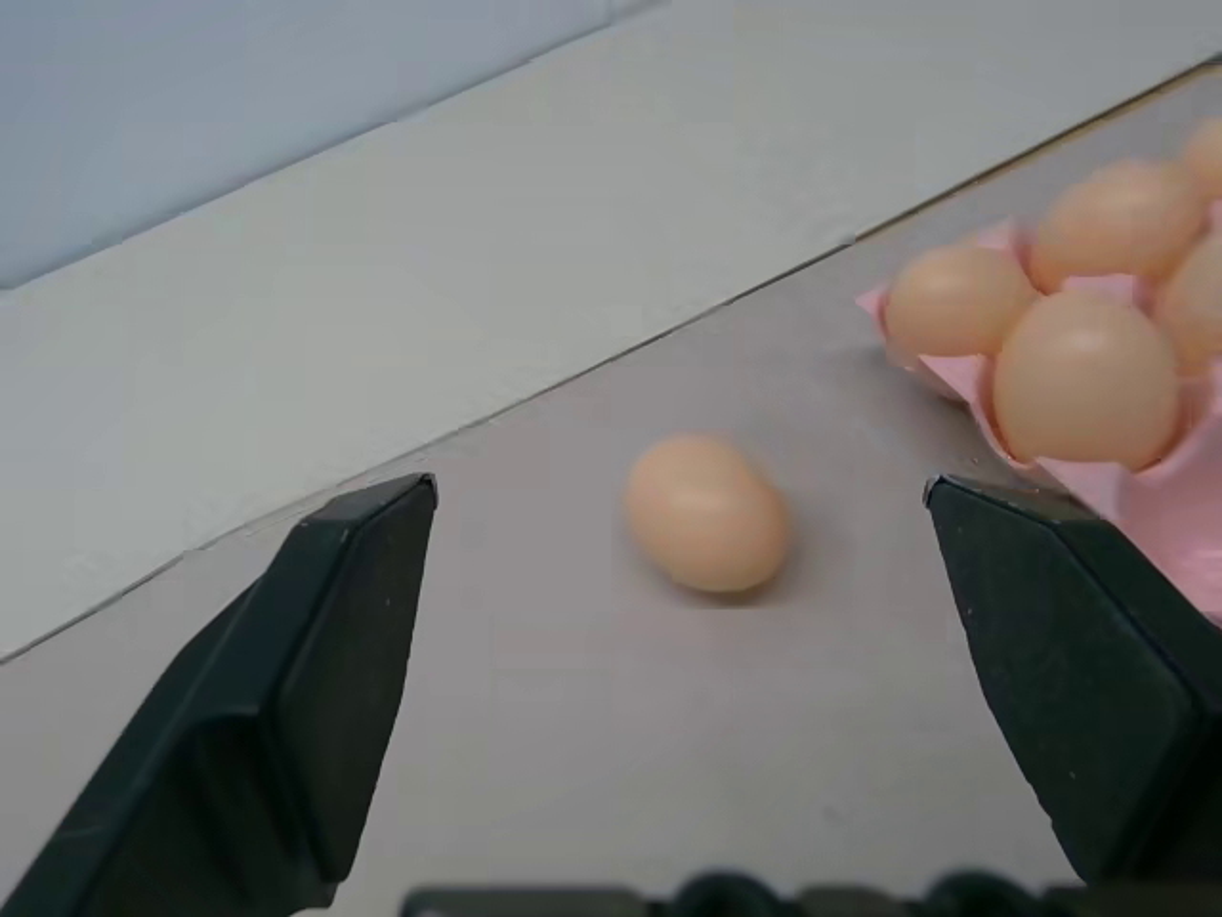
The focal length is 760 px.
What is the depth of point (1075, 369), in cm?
16.5
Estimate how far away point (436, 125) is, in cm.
49.9
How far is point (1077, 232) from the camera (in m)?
0.198
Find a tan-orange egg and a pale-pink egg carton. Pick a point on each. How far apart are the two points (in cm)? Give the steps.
Tan-orange egg: at (707, 514), depth ≈ 17.7 cm
Pale-pink egg carton: at (1165, 505), depth ≈ 16.2 cm
Difference across the image ≈ 9.9 cm
Depth difference = 17.7 - 16.2 = 1.5 cm
Distance = √(difference across the image² + depth difference²) = √(9.9² + 1.5²) = 10.0 cm
